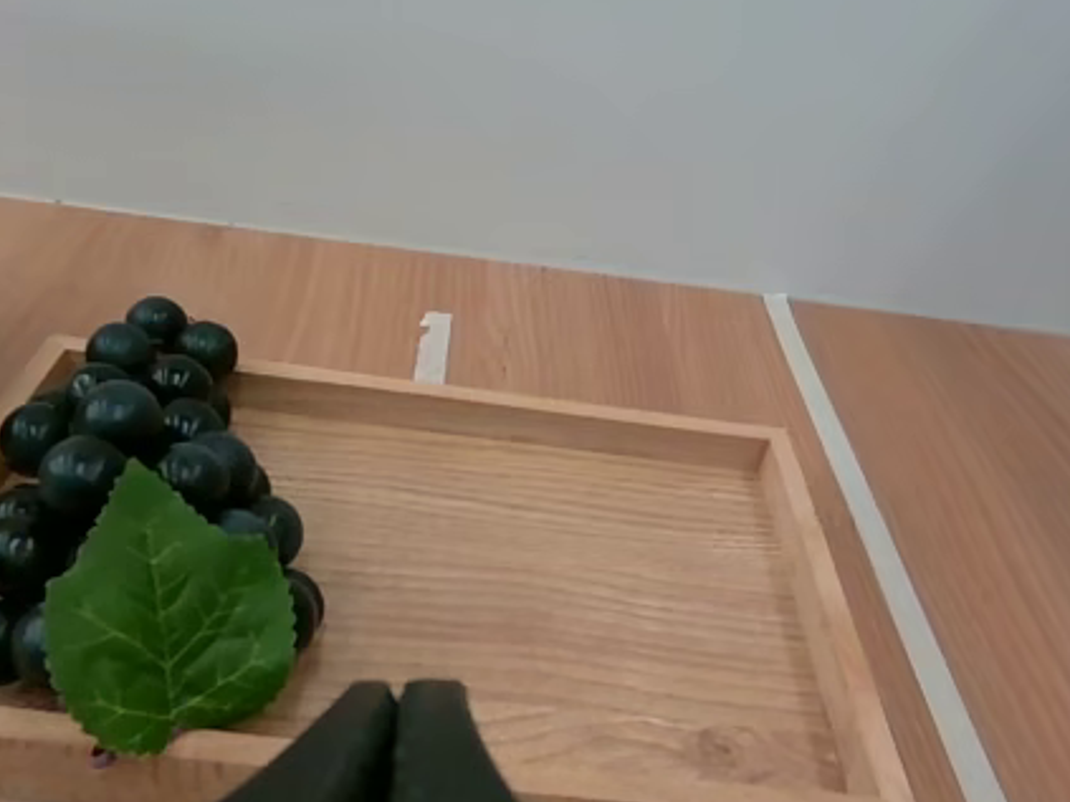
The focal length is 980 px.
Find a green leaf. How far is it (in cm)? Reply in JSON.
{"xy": [170, 610], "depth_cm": 21.3}
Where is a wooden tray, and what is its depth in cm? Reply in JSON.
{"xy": [621, 573], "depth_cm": 30.3}
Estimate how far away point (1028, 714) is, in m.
0.29
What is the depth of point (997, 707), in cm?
29.1
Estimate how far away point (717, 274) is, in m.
0.48
